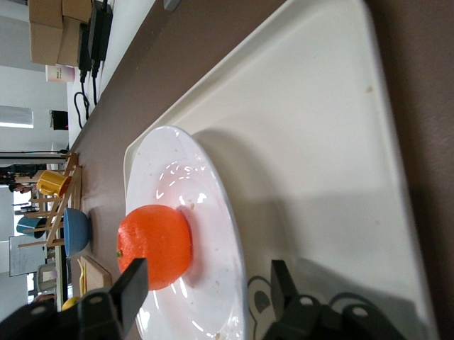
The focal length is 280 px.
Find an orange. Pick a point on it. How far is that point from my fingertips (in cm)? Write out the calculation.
Where the fingertips would meet: at (210, 271), depth ≈ 16.4 cm
Orange: at (153, 233), depth ≈ 22.5 cm
Forward = object depth − fingertip depth = 22.5 − 16.4 = 6.1 cm
Right of the fingertips ≈ -5.1 cm
Down from the fingertips ≈ -0.9 cm
Straight-line distance = √(forward² + right² + down²) = √(6.1² + (-5.1)² + (-0.9)²) = 8.0 cm
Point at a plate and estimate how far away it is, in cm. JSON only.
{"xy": [202, 306], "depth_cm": 24.8}
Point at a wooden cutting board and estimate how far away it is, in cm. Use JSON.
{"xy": [98, 276], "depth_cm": 60.2}
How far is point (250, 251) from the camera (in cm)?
19.4
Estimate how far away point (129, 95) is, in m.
0.45
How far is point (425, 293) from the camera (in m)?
0.11
